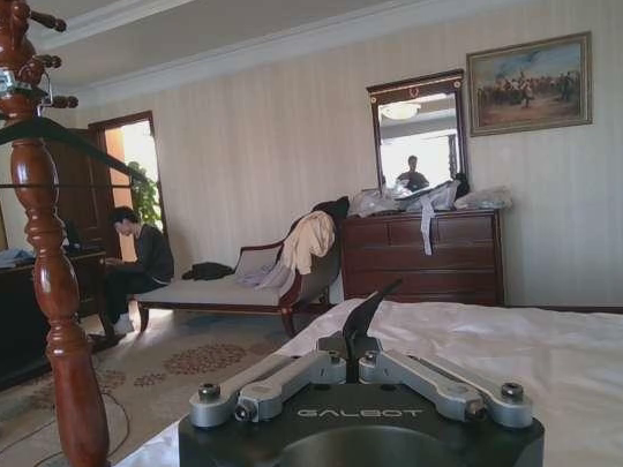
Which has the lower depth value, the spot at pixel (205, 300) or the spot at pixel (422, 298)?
spot at pixel (422, 298)
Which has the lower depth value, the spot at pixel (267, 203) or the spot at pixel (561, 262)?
spot at pixel (561, 262)
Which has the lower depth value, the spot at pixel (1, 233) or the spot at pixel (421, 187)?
spot at pixel (421, 187)
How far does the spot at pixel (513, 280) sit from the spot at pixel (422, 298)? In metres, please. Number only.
0.78
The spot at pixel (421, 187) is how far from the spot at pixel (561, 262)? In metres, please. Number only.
1.17
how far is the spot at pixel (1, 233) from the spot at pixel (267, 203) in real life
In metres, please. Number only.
2.99
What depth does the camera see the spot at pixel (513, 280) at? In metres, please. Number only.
3.42
